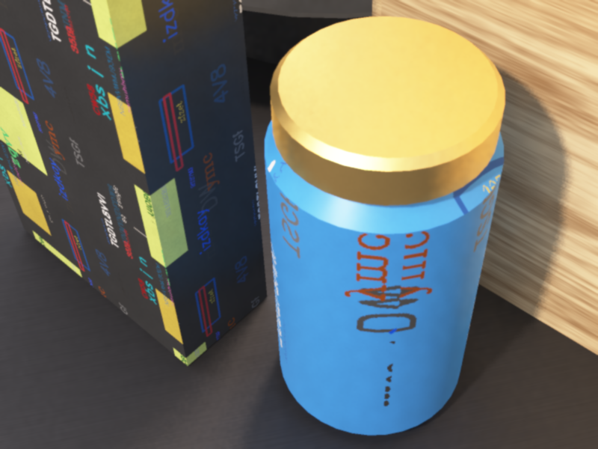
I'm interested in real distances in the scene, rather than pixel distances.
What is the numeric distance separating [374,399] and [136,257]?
8.4cm

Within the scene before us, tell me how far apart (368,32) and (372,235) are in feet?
0.174

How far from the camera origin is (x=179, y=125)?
23.1 cm

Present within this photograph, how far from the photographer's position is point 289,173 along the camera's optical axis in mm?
212

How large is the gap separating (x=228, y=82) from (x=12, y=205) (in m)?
0.152

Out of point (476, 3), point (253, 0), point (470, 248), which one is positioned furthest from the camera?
point (253, 0)

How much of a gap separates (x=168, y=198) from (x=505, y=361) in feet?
0.429

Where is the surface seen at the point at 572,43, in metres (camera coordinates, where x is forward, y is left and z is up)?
(0.231, -0.071, 0.047)

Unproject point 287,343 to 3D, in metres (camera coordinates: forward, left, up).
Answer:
(0.266, 0.003, -0.036)

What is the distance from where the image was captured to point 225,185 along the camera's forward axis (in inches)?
10.30

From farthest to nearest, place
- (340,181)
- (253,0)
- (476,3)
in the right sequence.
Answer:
(253,0)
(476,3)
(340,181)

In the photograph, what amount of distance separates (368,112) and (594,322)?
0.134 m

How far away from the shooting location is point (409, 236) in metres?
0.204

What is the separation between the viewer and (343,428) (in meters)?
0.276

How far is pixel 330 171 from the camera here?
19.7cm

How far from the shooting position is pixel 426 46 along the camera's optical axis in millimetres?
216

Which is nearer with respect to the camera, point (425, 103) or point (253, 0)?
point (425, 103)

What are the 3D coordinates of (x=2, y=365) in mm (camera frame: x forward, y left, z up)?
(303, 102, -48)

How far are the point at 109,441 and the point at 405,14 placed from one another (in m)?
0.162

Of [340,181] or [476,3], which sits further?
[476,3]

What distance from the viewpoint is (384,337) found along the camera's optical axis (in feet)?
0.771

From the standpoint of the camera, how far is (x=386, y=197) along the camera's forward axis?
0.197 metres

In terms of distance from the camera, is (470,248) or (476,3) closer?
(470,248)
